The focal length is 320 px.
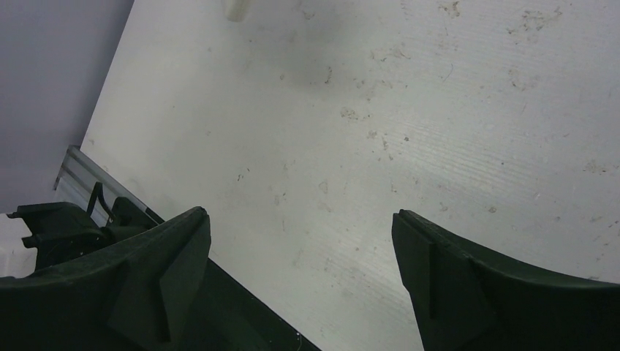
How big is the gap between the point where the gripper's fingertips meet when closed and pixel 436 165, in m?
0.181

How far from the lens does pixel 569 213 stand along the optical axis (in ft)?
0.770

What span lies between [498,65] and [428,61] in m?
0.059

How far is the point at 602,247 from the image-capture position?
0.224m

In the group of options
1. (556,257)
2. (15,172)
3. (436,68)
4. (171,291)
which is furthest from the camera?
(15,172)

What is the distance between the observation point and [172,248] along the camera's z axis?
0.107 m

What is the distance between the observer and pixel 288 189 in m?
0.353

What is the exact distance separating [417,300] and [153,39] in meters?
0.553

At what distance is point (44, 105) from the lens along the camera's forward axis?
52.1 centimetres

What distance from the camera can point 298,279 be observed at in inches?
13.14

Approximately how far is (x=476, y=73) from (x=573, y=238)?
15.1 centimetres

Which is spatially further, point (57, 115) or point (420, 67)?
point (57, 115)

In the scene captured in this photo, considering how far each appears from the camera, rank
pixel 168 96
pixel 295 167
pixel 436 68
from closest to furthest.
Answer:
pixel 436 68 < pixel 295 167 < pixel 168 96

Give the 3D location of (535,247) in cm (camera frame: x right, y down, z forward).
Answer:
(17.6, 5.6, 24.2)

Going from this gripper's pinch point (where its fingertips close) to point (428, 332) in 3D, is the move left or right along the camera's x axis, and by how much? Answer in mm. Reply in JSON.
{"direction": "right", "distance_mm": 45}

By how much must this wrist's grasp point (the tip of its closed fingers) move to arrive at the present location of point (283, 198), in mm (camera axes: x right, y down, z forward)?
(-24, 8, 206)

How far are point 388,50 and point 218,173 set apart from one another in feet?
0.809

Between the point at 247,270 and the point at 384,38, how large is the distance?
0.961ft

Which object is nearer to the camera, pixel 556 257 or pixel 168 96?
pixel 556 257

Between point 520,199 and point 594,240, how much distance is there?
52 millimetres

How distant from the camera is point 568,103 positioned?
9.56 inches

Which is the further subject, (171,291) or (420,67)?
(420,67)

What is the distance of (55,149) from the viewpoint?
0.560 meters

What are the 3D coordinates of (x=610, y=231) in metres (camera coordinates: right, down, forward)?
(0.216, 0.040, 0.223)

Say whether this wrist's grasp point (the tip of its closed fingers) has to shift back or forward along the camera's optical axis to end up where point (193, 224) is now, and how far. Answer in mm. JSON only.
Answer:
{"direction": "back", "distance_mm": 24}

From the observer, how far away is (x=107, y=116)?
543mm

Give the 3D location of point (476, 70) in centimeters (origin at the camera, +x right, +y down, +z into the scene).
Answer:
(14.8, -9.2, 27.7)
